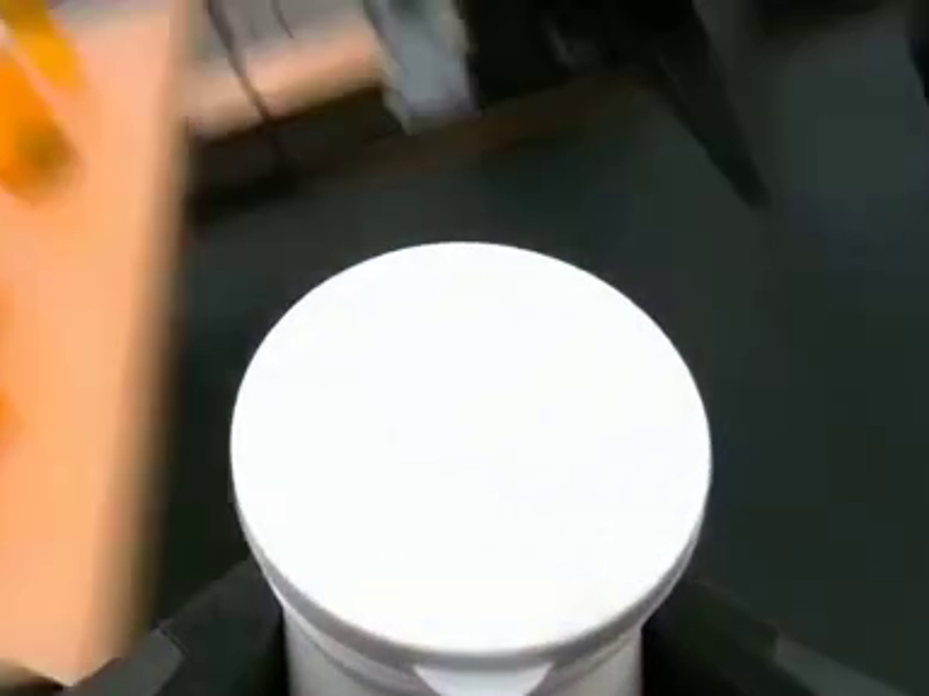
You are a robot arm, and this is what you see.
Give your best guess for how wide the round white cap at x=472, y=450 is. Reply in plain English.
My estimate is 1.6 inches.
